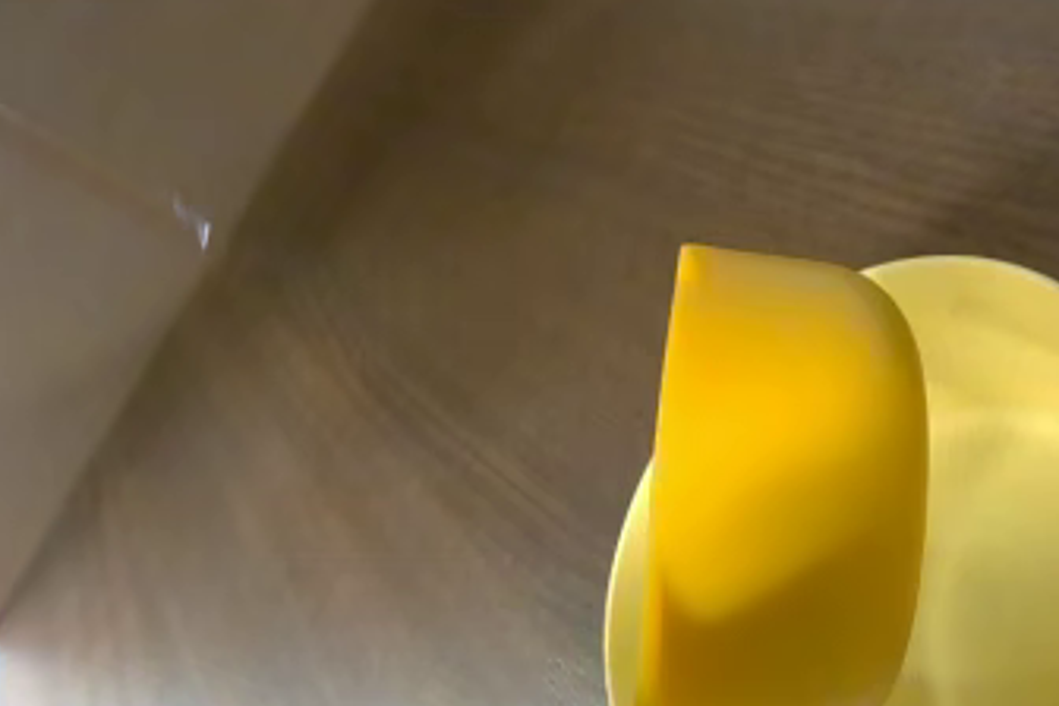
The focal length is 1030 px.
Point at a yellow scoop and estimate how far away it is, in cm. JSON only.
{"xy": [789, 433], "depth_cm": 11.1}
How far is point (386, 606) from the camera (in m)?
0.45
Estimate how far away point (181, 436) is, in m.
0.73
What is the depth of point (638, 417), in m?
0.38
